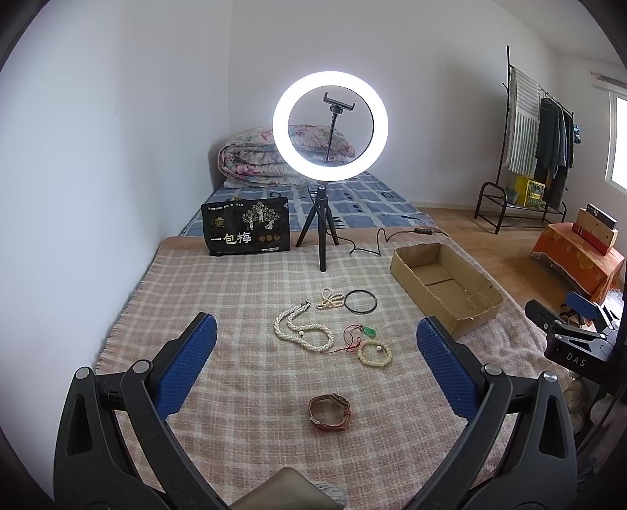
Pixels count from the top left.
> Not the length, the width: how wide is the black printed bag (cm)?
14.9
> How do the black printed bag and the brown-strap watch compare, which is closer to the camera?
brown-strap watch
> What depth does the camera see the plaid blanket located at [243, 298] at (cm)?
49.4
